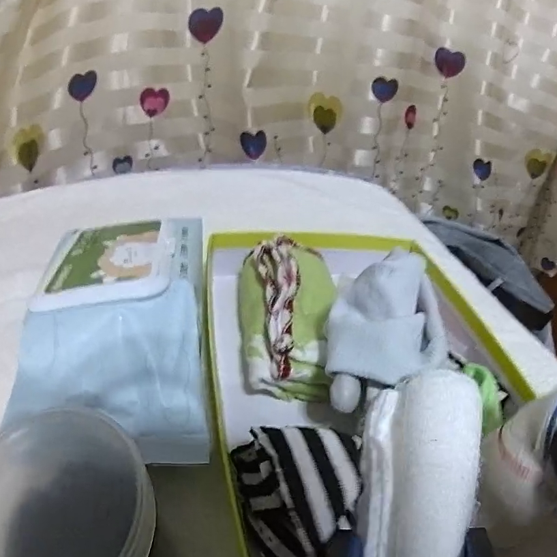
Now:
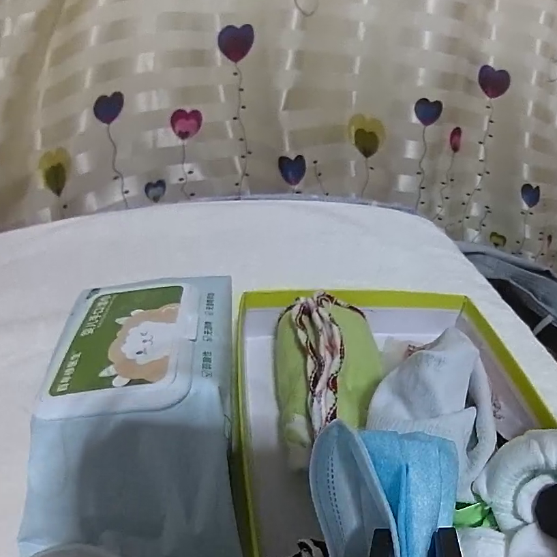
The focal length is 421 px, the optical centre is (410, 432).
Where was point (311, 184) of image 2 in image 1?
[271, 158]
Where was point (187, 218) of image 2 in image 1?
[155, 184]
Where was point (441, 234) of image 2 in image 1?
[395, 200]
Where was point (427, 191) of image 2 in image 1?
[381, 165]
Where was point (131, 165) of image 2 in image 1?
[101, 141]
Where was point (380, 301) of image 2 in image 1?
[336, 243]
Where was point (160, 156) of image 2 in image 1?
[129, 132]
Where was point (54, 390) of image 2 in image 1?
[49, 289]
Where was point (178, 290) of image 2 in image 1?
[157, 224]
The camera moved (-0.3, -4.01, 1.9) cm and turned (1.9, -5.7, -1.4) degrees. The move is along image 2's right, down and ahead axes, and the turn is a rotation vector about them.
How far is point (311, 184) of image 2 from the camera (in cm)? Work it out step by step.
Match in image 1: (271, 158)
Lens distortion: too large to triangulate
Depth ≈ 53.0 cm
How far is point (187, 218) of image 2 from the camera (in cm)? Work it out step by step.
Match in image 1: (155, 184)
Lens distortion: too large to triangulate
Depth ≈ 33.2 cm
